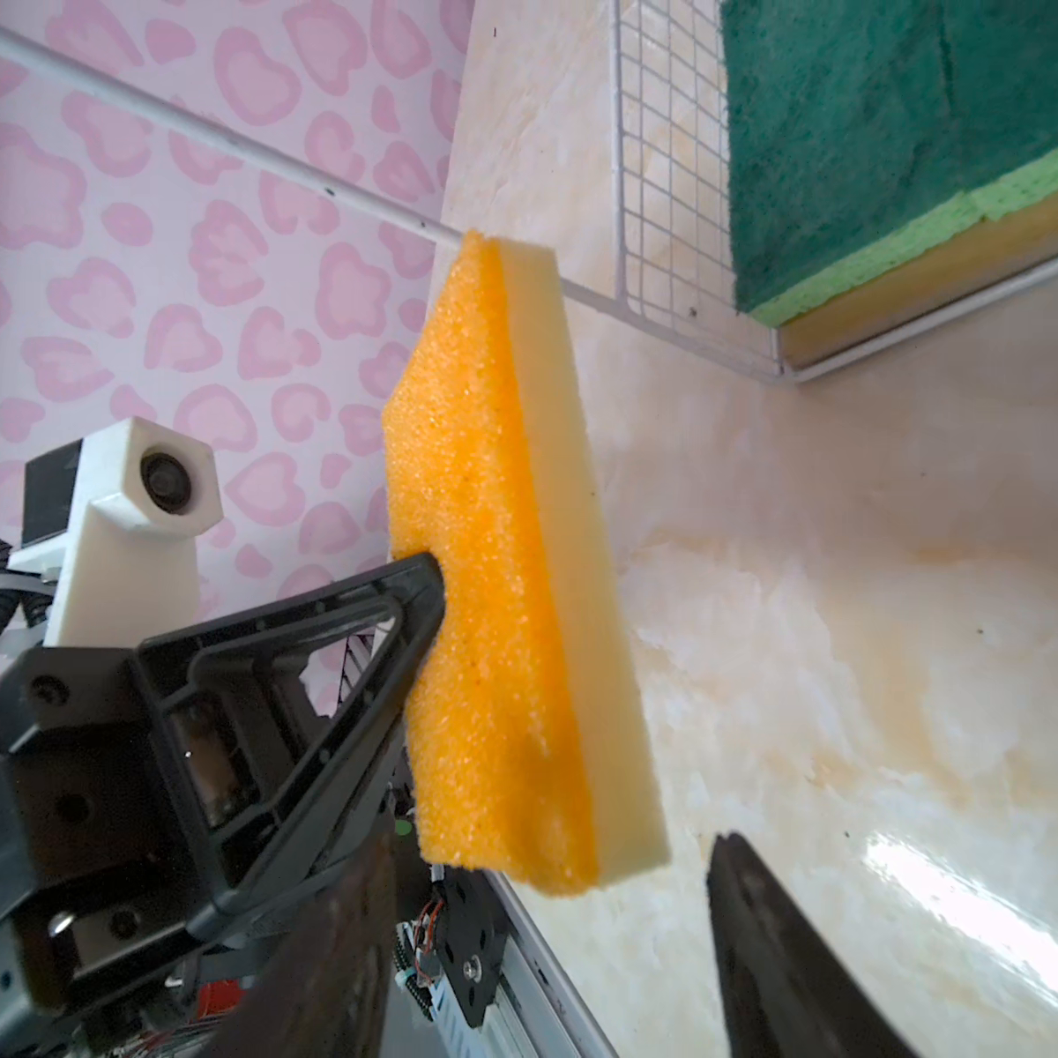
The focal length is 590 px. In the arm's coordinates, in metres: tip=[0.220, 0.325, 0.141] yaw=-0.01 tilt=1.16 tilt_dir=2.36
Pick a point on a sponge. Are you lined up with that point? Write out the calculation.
Sponge: at (526, 725)
Spot straight below the gripper: (566, 865)
Error right in the image ~ -0.007 m
Error up in the image ~ 0.020 m
Image right, in the arm's axes = (cos(yaw), sin(yaw)) = (cos(-0.01), sin(-0.01)) = (1.000, -0.010)
Image up, in the arm's axes = (-sin(yaw), cos(yaw)) = (0.010, 1.000)
Move = error right * image right + error up * image up = -0.007 * (1.000, -0.010) + 0.020 * (0.010, 1.000) = (-0.007, 0.020) m
Target = tip + move = (0.220, 0.325) + (-0.007, 0.020) = (0.213, 0.345) m
Length of the move = sqrt((-0.007)**2 + 0.020**2) = 0.021 m
Lined up (within 0.02 m)? 0.021 >= 0.02, so no
